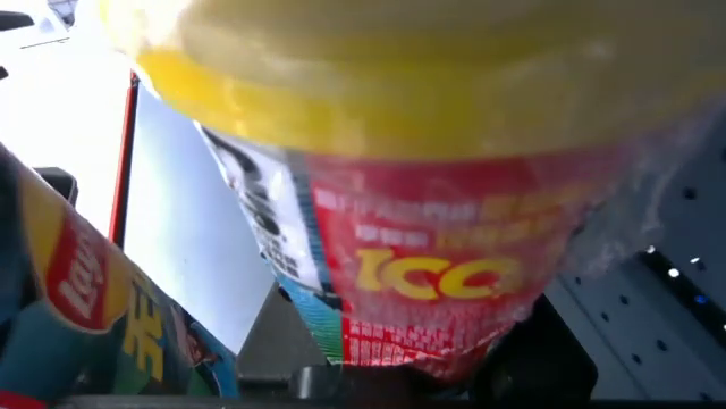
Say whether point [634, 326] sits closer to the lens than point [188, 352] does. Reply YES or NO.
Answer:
NO
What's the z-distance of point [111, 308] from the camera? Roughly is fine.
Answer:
about 0.09 m
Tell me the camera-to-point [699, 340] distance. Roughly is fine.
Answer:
about 0.17 m
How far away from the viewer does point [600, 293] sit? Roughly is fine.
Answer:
about 0.21 m
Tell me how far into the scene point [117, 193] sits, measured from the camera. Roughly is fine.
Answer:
about 0.33 m
